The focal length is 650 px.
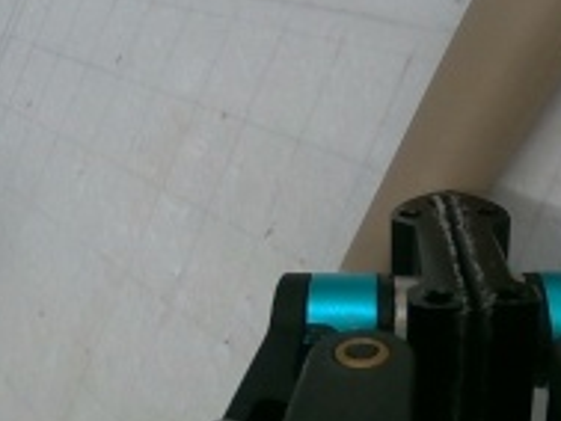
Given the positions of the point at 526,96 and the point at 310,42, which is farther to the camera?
the point at 310,42

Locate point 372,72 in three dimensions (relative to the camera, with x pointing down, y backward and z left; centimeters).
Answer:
(-2.9, -13.3, -1.9)

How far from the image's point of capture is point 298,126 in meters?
0.14

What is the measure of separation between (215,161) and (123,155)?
3.8 cm

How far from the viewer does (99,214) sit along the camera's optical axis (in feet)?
0.62

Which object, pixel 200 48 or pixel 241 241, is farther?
pixel 200 48

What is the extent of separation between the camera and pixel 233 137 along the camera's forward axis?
0.16 meters

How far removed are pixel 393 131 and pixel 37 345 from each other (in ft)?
0.41

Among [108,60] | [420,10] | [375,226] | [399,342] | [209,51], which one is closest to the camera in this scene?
[399,342]

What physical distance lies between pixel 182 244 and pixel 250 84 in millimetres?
42

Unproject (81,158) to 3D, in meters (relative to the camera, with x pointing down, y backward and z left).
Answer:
(-0.015, -0.201, 0.057)

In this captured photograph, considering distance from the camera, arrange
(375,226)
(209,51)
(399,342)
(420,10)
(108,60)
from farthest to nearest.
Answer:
1. (108,60)
2. (209,51)
3. (420,10)
4. (375,226)
5. (399,342)

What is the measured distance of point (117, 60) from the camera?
0.659 feet

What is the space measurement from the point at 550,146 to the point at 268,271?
64 millimetres

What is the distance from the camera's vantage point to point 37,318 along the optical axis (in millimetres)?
196

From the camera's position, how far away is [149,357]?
15.9 centimetres

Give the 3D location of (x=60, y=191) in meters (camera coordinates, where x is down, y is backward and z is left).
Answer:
(-0.006, -0.204, 0.064)

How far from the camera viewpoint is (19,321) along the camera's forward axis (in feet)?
0.66

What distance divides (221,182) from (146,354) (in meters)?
0.04

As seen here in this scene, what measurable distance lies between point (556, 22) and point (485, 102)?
1.7 centimetres

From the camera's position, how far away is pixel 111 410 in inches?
6.46

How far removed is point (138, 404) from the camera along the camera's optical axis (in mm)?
158

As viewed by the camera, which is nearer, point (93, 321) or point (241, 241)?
point (241, 241)
